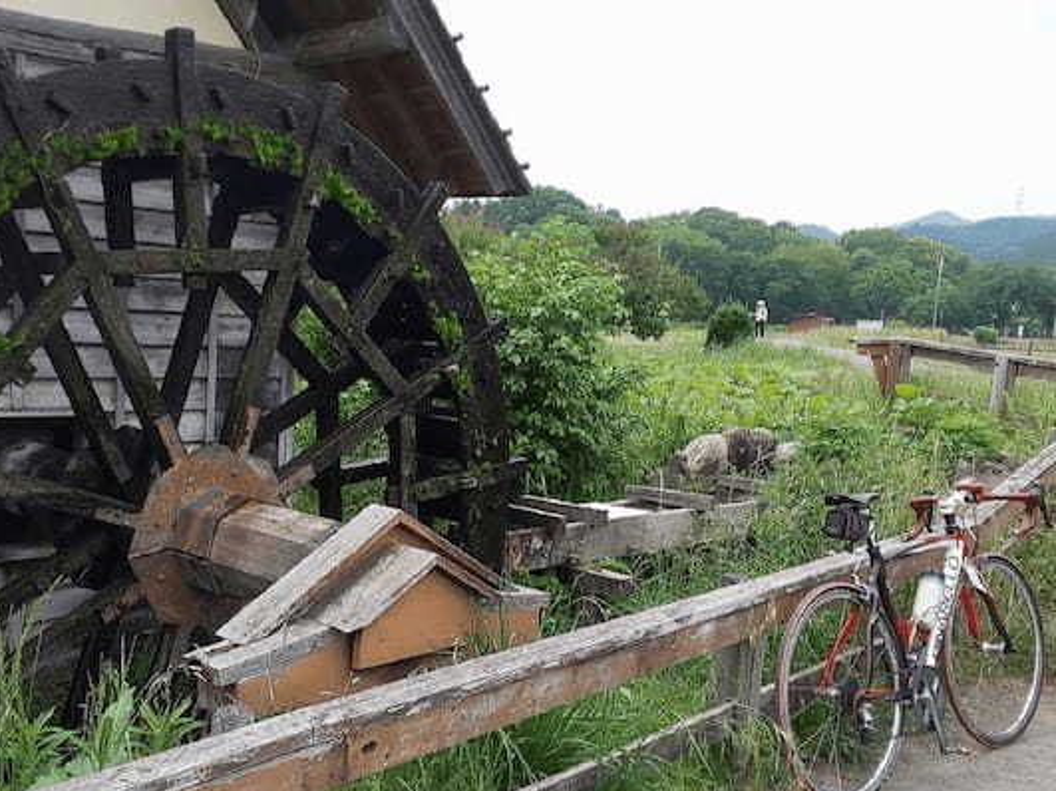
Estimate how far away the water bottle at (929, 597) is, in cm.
410.5
